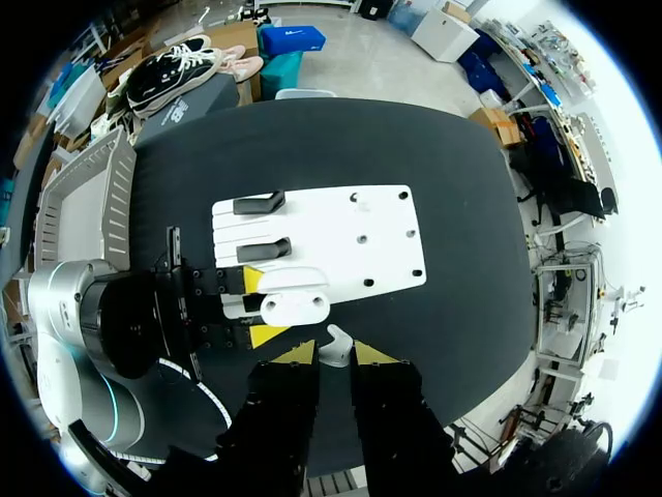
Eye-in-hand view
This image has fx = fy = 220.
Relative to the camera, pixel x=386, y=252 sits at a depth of 30.9 cm.
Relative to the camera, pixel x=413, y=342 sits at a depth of 32.1 cm.
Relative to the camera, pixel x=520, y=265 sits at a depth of 39.8 cm.
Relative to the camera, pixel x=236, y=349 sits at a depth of 26.4 cm.
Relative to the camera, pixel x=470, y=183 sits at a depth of 37.0 cm.
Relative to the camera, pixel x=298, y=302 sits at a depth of 14.8 cm.
